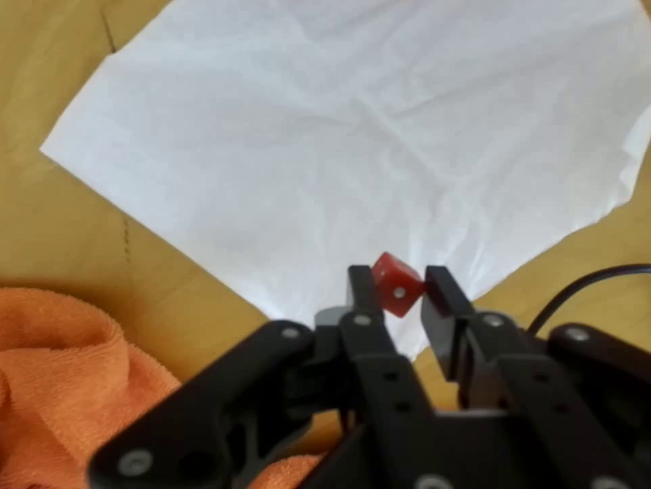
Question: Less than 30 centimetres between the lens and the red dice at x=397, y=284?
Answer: Yep

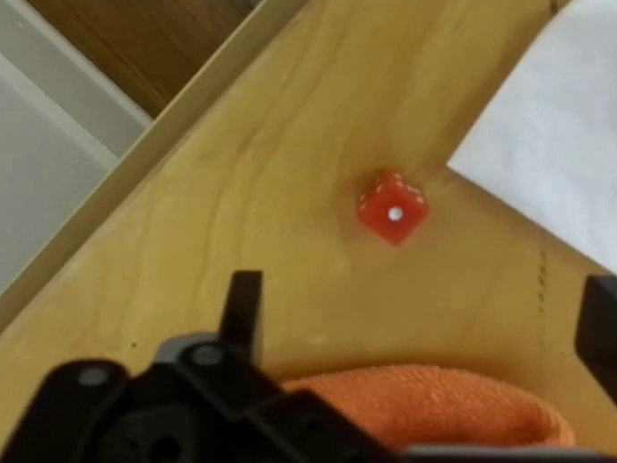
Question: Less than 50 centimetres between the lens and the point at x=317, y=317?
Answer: Yep

